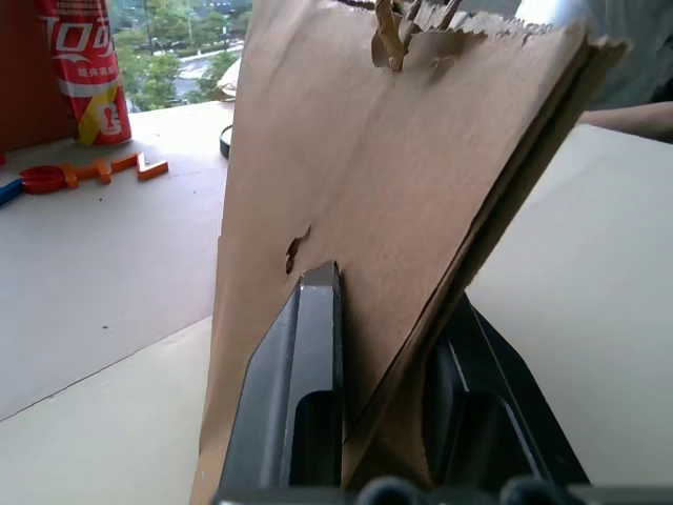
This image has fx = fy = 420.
Query: Give the depth of the spot at pixel <463, 223> relative to the camera. Give it in mm.
Result: The spot at pixel <463, 223> sits 61mm from the camera.
Query: Which would the camera see as farther away: the spot at pixel <117, 330> or the spot at pixel <455, 225>?
Result: Between the spot at pixel <117, 330> and the spot at pixel <455, 225>, the more distant from the lens is the spot at pixel <117, 330>.
Query: What's the 3D distance the spot at pixel <485, 92> to the spot at pixel <117, 330> (mm)?
Result: In the real scene, the spot at pixel <485, 92> and the spot at pixel <117, 330> are separated by 186mm, point to point.
Query: Please tell me the depth of the spot at pixel <453, 127> as seen from the camera. Give it in mm.
Result: In this image, the depth of the spot at pixel <453, 127> is roughly 69mm.
Query: How far is the spot at pixel <485, 92> from me, looking through this camera (mm)?
Result: Looking through the camera, the spot at pixel <485, 92> is about 66mm away.
Query: How far apart are the spot at pixel <104, 334> and the spot at pixel <37, 189> in real space, point to point (mm)?
Result: Between the spot at pixel <104, 334> and the spot at pixel <37, 189>, the distance is 206mm.
Query: Distance of the spot at pixel <104, 334> from the lens (mm)?
Result: The estimated depth of the spot at pixel <104, 334> from the camera is 189mm.
Query: how far away is the spot at pixel <37, 189> from the camera in this shot
Give it in mm.
Result: The camera sees the spot at pixel <37, 189> at a depth of 322mm.
